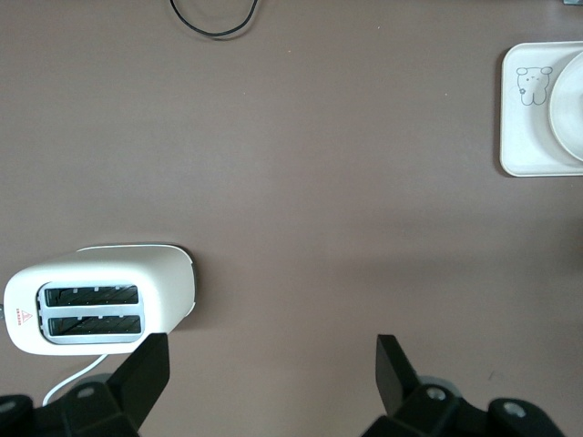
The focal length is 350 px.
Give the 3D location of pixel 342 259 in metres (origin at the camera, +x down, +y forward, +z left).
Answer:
(0.067, 0.630, -0.087)

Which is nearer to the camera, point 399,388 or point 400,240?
point 399,388

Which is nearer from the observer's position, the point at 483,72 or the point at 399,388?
the point at 399,388

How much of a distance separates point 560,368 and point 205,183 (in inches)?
28.65

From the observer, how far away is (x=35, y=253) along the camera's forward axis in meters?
0.633

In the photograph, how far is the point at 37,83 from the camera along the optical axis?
1.995 ft

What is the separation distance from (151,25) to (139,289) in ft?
1.466

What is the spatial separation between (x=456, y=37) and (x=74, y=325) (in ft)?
2.538

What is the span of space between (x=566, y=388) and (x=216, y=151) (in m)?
0.768

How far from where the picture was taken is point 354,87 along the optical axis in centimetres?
60.5

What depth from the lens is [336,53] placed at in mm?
600

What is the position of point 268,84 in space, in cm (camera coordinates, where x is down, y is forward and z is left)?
(-23.8, 60.5, 4.5)

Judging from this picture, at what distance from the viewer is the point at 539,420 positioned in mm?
94

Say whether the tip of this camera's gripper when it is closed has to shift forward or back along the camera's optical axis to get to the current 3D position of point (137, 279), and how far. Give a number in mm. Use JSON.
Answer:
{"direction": "forward", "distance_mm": 309}

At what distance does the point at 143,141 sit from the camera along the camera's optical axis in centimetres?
61.5

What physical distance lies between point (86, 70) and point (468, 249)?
29.17 inches

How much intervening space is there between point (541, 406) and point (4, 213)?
1.042 meters

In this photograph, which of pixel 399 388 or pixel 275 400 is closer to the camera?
pixel 399 388

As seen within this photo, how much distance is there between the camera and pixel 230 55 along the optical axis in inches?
23.69

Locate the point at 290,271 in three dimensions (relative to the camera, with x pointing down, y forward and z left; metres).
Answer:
(0.088, 0.633, 0.008)

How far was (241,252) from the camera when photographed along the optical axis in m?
0.631

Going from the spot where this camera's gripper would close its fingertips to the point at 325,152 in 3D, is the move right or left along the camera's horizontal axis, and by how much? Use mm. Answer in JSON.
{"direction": "right", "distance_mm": 65}

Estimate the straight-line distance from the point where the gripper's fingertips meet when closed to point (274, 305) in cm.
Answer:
48.3

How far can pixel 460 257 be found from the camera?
0.628m

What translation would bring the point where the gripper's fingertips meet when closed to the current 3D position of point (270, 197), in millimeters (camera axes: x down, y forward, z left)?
(-107, 458, 32)
